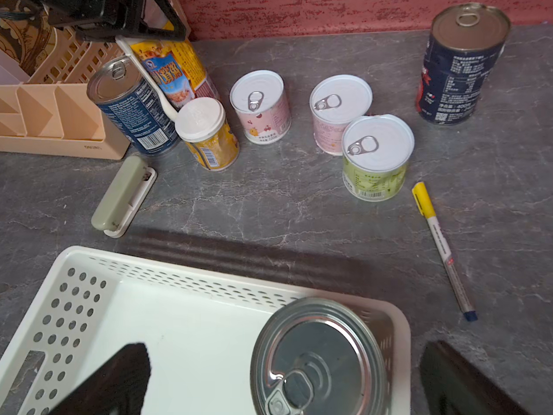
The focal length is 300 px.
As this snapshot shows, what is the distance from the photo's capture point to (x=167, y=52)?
0.34 metres

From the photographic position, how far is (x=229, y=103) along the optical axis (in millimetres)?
486

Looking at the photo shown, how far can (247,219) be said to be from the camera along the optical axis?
381 millimetres

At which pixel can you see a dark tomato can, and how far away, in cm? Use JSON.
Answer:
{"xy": [457, 66], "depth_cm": 30.7}

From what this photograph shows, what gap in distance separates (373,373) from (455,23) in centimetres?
33.5

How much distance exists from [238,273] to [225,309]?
39 millimetres

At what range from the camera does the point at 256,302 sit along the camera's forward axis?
304mm

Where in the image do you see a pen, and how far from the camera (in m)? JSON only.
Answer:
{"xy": [443, 249], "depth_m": 0.304}

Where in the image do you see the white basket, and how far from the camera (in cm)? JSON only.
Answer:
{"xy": [59, 298], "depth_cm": 30.8}

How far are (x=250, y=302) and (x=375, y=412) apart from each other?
0.519 feet

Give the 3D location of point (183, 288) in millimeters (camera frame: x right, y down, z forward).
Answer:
(-100, 80, 324)

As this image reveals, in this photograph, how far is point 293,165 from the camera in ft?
1.32

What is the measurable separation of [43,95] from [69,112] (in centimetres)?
6.1

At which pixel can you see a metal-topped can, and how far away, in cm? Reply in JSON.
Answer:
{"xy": [319, 381], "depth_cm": 19.2}

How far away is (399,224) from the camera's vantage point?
13.22 inches

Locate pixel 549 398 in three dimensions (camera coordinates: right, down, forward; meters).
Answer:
(0.224, 0.145, 0.246)

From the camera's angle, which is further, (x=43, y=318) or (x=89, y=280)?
(x=89, y=280)

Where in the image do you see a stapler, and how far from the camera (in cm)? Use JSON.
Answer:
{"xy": [124, 196], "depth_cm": 39.8}

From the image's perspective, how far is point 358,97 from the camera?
1.155ft

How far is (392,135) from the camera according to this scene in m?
0.32

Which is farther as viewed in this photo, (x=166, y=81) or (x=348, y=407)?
(x=166, y=81)

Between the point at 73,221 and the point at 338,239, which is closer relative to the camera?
the point at 338,239
